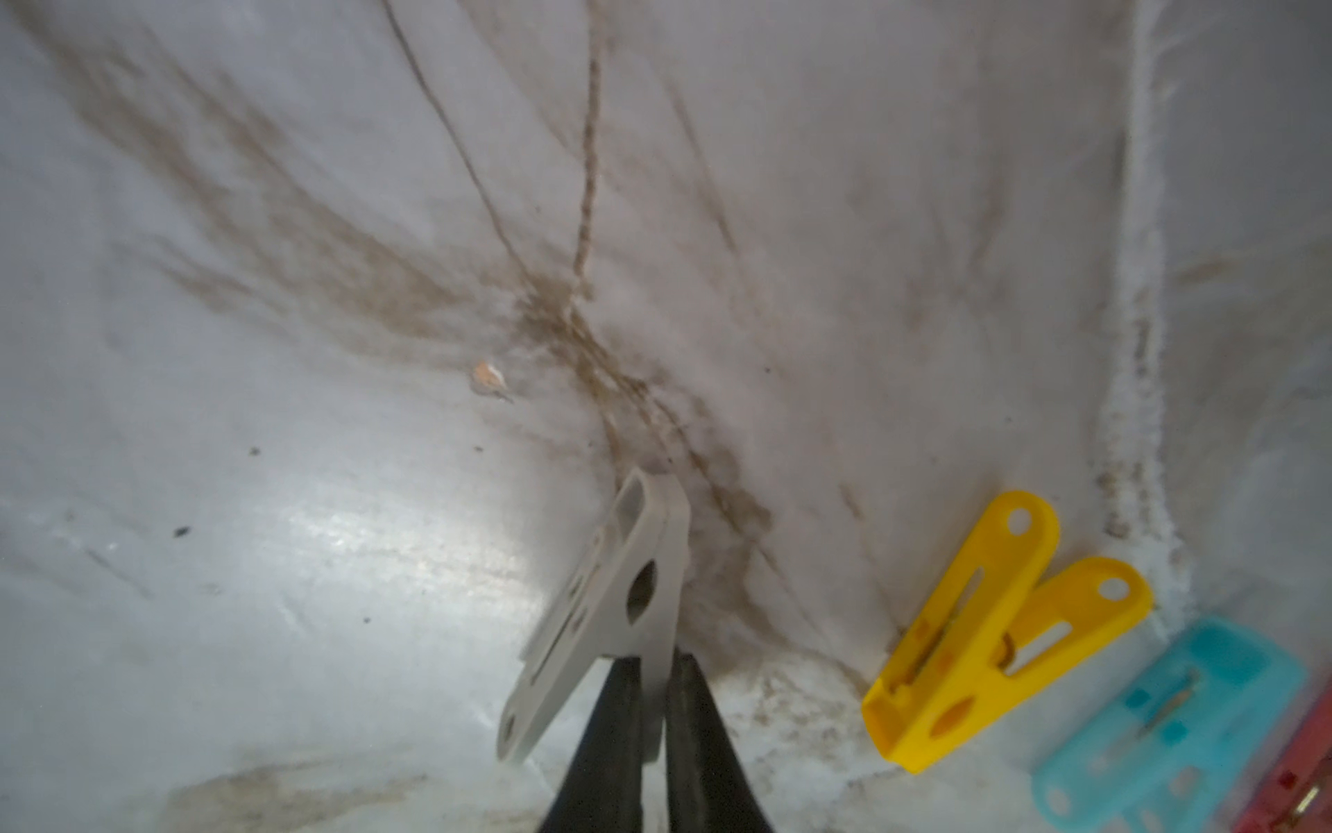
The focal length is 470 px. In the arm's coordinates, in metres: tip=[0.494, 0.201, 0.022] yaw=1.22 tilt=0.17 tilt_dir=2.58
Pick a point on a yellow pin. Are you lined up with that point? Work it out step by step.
Yellow pin: pixel (992, 640)
Going straight down, the gripper lands at: (659, 681)
Gap right in the picture: about 0.059 m
Gap up in the picture: about 0.016 m
Picture right, in the arm's axes = (cos(yaw), sin(yaw)) = (cos(1.22), sin(1.22)) = (0.344, 0.939)
Picture up, in the arm's axes = (-sin(yaw), cos(yaw)) = (-0.939, 0.344)
Move = gap right * picture right + gap up * picture up = 0.059 * (0.344, 0.939) + 0.016 * (-0.939, 0.344) = (0.005, 0.061) m
Target = tip + move = (0.494, 0.201) + (0.005, 0.061) = (0.499, 0.262) m
Length of the move = sqrt(0.005^2 + 0.061^2) = 0.061 m
Lined up (within 0.02 m)? 0.061 >= 0.02, so no
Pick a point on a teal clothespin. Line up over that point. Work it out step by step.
Teal clothespin: pixel (1149, 768)
Going straight down, the gripper lands at: (659, 681)
Gap right in the picture: about 0.102 m
Gap up in the picture: about -0.017 m
Picture right, in the arm's axes = (cos(yaw), sin(yaw)) = (cos(1.22), sin(1.22)) = (0.344, 0.939)
Picture up, in the arm's axes = (-sin(yaw), cos(yaw)) = (-0.939, 0.344)
Move = gap right * picture right + gap up * picture up = 0.102 * (0.344, 0.939) + (-0.017) * (-0.939, 0.344) = (0.051, 0.090) m
Target = tip + move = (0.494, 0.201) + (0.051, 0.090) = (0.545, 0.291) m
Length of the move = sqrt(0.051^2 + 0.090^2) = 0.103 m
Lined up already (within 0.02 m)? 0.103 >= 0.02, so no
